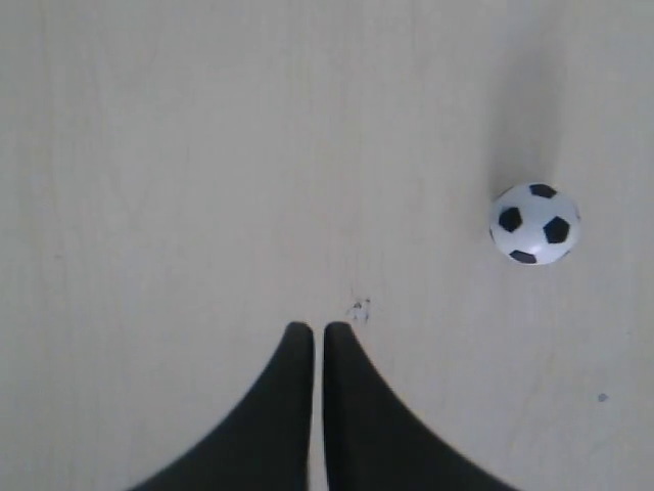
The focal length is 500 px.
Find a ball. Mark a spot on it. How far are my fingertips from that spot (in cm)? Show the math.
Where the fingertips would meet: at (323, 358), depth ~ 12.0 cm
Ball: at (533, 223), depth ~ 19.8 cm
Ahead = object depth - fingertip depth = 19.8 - 12.0 = 7.8 cm
Right of the fingertips ~ 8.2 cm
Down from the fingertips ~ -3.2 cm
Straight-line distance = sqrt(ahead**2 + right**2 + down**2) = sqrt(7.8**2 + 8.2**2 + (-3.2)**2) = 11.8 cm
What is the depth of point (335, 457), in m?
0.080
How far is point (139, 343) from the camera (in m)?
0.226
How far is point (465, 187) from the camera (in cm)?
23.1
